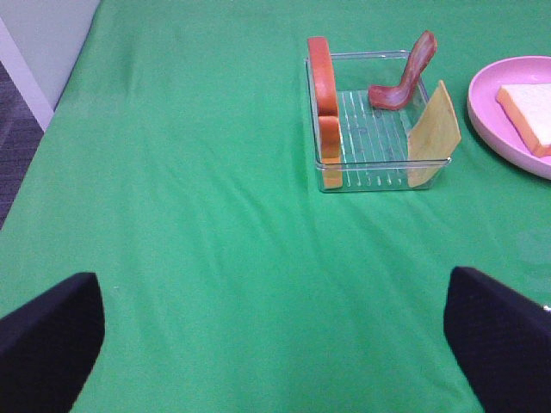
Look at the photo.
The distance between the camera and the point at [140, 278] comes out to 39.7cm.
The vector from the point at [502, 241] to the point at [253, 268] has a length of 24.0cm.
From where the picture was taken, the point at [246, 200] is about 45.2cm away.
From the lens, the point at [546, 226] is about 42.1cm away.
distance from the point at [335, 242] to the point at [546, 226] is roughly 20.8cm
The point at [335, 242] has a depth from the camera of 41.6cm.
The estimated depth of the point at [253, 268] from the camera is 40.0cm.
The range from the camera to the point at [502, 241] is 41.2cm.
